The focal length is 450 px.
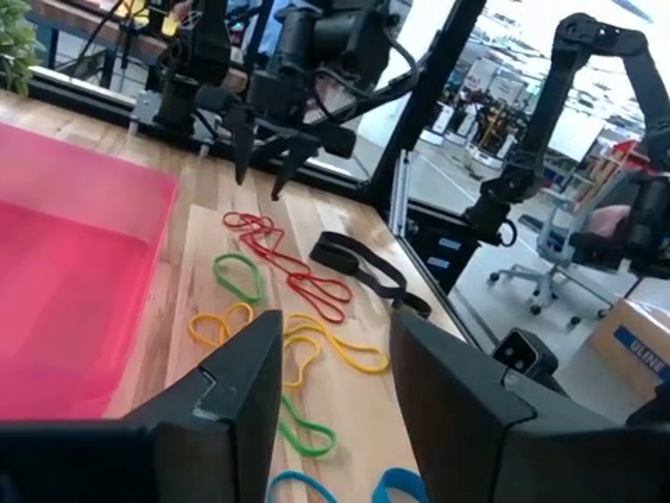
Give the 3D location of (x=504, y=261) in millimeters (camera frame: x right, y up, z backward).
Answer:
(1092, -69, -3004)

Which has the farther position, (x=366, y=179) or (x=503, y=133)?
(x=503, y=133)

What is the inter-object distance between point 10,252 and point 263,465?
348mm

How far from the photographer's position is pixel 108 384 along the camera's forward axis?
203 millimetres

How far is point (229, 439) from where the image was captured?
0.055 meters

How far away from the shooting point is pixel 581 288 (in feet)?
10.503

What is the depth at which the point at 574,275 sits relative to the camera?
3.077 metres

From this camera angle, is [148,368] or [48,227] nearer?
[148,368]

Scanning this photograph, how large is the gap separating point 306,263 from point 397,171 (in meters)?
0.319

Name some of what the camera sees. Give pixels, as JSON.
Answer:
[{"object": "scattered bands", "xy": [292, 340]}]

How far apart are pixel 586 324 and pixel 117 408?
3057 mm

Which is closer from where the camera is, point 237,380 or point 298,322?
point 237,380

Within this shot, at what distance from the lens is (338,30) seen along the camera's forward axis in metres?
0.482

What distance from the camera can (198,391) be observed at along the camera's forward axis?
6.5 centimetres

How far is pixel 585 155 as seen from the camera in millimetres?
3378

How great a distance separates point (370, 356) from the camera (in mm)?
411

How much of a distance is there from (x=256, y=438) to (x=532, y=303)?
2.938 m

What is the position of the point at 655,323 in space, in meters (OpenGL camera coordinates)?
(1.607, -0.363, -2.364)
